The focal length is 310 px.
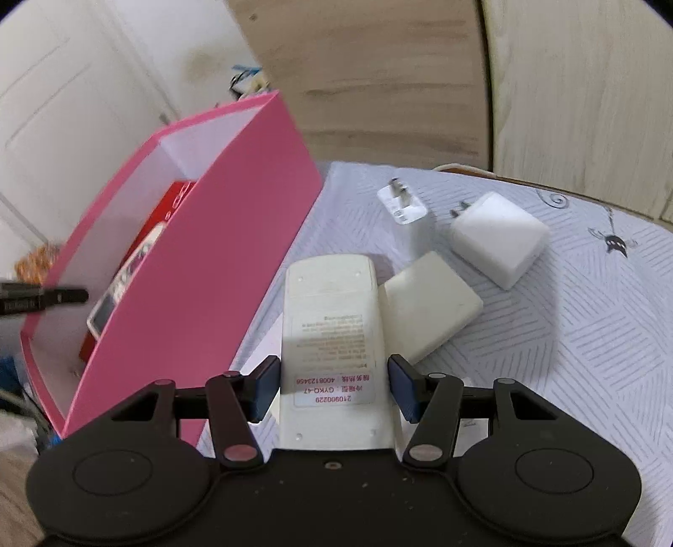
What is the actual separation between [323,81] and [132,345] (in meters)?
0.596

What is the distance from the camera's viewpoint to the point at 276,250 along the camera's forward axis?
0.243 meters

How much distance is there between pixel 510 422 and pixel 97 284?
1.229 ft

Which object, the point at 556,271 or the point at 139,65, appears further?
the point at 139,65

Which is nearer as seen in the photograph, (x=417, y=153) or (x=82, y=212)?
(x=417, y=153)

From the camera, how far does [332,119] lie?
610 millimetres

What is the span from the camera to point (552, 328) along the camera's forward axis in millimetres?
161

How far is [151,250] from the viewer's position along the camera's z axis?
0.147 m

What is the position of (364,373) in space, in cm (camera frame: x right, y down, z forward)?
(1.3, 3.5, 13.0)

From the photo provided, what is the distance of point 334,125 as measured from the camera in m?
0.622

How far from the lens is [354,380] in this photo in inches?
5.08

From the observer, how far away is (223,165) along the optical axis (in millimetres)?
179

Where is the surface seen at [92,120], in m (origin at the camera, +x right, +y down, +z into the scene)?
(-0.961, -0.684, 0.834)

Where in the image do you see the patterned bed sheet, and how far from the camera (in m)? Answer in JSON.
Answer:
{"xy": [588, 336], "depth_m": 0.149}

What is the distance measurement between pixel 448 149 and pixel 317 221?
43.5 centimetres

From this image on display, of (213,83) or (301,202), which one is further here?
(213,83)

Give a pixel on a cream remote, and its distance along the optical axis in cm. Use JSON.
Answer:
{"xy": [332, 336], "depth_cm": 14.2}

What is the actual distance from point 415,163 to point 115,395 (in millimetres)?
663

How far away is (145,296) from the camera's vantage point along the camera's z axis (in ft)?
0.485
